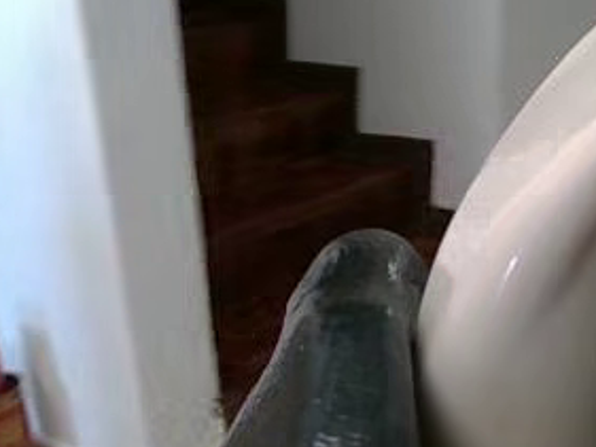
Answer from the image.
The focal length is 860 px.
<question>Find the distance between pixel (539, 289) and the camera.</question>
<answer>Around 6.1 cm</answer>
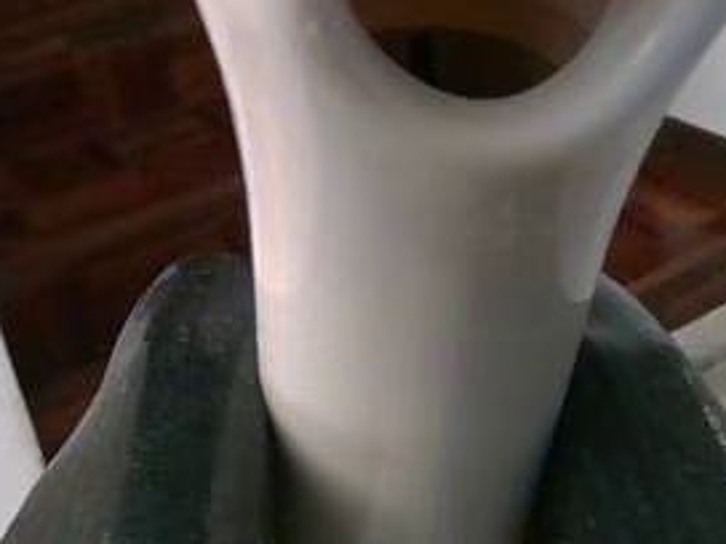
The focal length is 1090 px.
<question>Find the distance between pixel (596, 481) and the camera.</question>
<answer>Around 6.7 cm</answer>
